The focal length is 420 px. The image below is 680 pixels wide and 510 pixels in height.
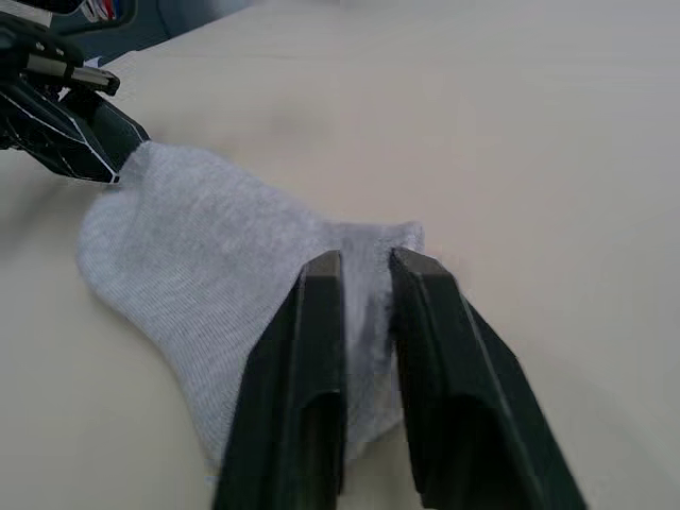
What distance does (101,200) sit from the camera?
18.6 cm

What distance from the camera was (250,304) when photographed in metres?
0.130

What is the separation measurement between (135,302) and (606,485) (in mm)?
146

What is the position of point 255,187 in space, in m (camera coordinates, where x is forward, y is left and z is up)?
(0.166, 0.034, 0.025)

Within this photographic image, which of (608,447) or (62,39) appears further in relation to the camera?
(62,39)

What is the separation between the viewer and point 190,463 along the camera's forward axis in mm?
105

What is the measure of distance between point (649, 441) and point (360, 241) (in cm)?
8.6

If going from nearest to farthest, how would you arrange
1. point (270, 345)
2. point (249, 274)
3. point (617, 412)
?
point (270, 345)
point (617, 412)
point (249, 274)

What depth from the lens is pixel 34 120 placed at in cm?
18.1

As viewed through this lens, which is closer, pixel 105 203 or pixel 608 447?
pixel 608 447

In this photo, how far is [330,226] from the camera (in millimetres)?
144

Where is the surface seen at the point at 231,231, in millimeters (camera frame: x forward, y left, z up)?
(153, 40, 7)

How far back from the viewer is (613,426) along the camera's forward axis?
0.304 ft

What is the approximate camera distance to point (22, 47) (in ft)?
0.613

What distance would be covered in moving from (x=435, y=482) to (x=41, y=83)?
0.230 metres

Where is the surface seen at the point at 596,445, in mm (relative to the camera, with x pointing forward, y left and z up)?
(90, -56, -43)

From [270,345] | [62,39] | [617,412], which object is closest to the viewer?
[270,345]

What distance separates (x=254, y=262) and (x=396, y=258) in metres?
0.069

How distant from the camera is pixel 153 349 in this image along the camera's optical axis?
5.17 inches

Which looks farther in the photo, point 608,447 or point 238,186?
point 238,186

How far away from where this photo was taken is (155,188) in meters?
0.169

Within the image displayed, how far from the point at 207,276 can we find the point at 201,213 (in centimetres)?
2.8

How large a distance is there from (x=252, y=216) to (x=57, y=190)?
0.196 metres
